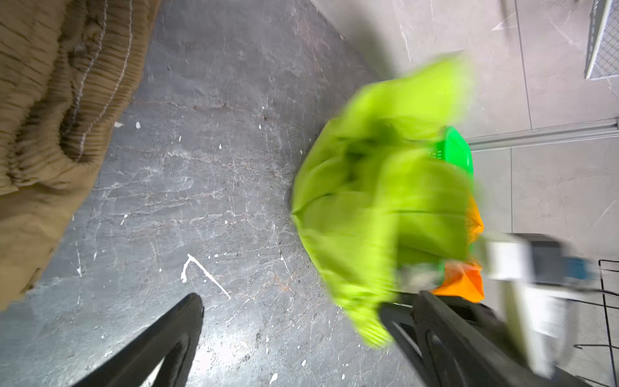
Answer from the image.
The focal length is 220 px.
> distance left right from fingers to the tan cloth near column 74, row 46? In centimetres, please. A rough figure will do. Tell me briefly.
Around 17cm left.
> Quick check: fingertips to the tan cloth near column 74, row 46, along the approach axis, how far? In centimetres, please. A rough figure will do. Answer in a sentence.
I'd say 12cm.
